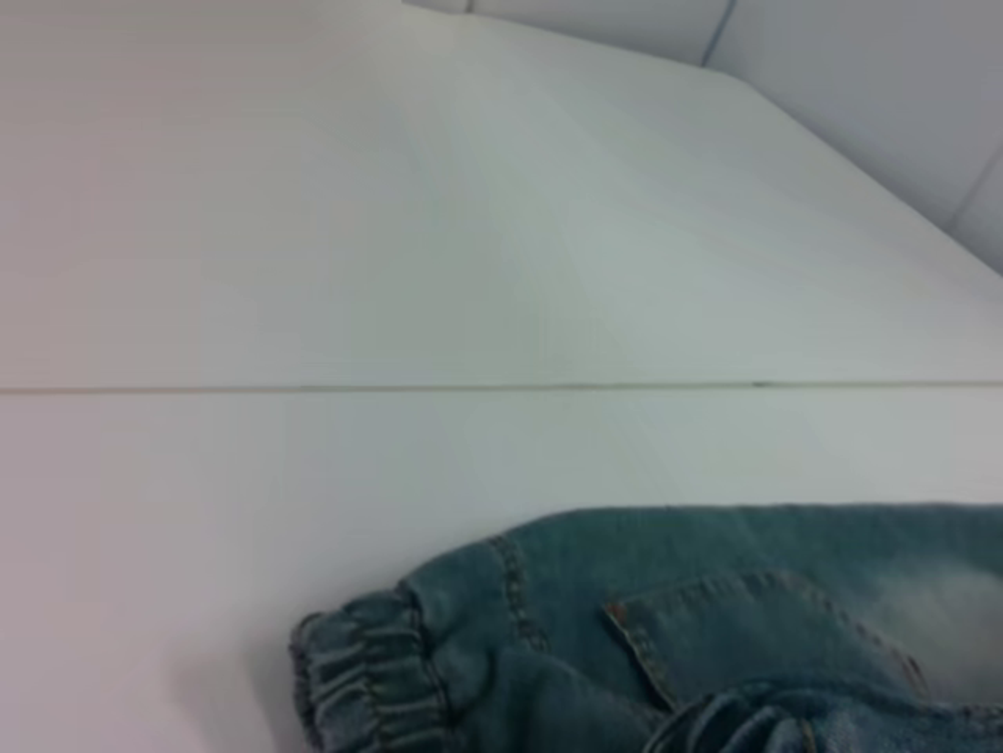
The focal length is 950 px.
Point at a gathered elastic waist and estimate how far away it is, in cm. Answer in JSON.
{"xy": [370, 694], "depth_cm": 29.5}
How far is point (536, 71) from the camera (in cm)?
89.9
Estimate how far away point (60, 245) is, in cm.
42.0
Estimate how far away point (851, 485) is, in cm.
51.3
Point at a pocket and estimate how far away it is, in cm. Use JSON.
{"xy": [701, 636], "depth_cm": 37.2}
